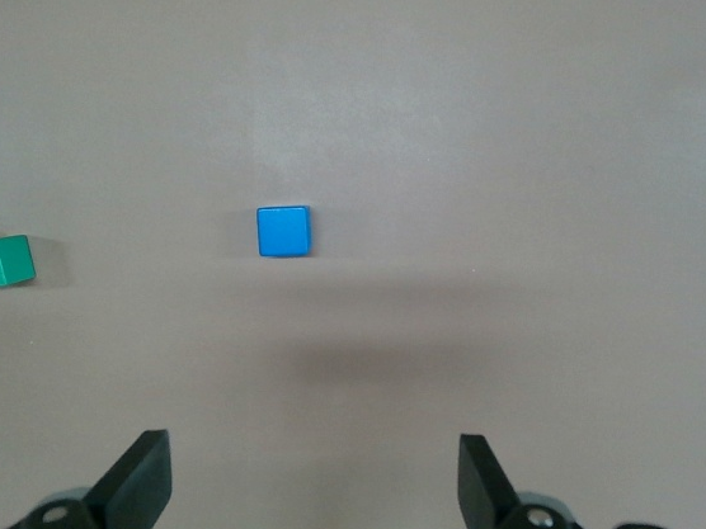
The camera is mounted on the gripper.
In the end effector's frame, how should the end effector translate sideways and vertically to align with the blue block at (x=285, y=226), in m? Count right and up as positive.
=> (-0.054, 0.060)
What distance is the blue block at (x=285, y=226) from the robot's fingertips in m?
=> 0.358
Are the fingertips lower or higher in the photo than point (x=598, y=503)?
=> higher
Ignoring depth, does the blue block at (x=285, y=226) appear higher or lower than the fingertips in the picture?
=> higher
